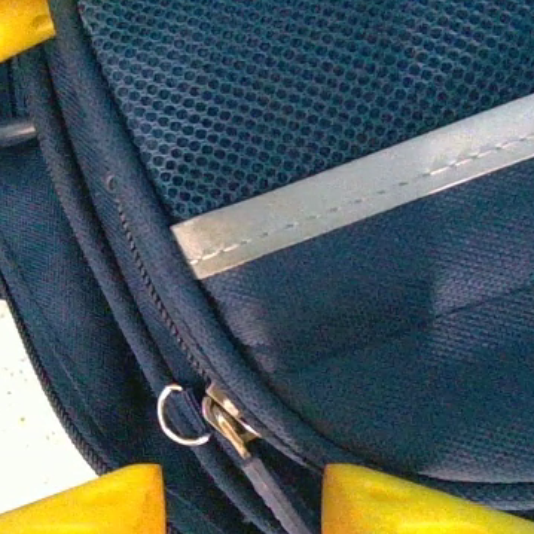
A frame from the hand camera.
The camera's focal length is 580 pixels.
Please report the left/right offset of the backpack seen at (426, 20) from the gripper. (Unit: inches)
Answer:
1.1 right
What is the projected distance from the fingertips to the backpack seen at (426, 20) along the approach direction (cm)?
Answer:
2.8
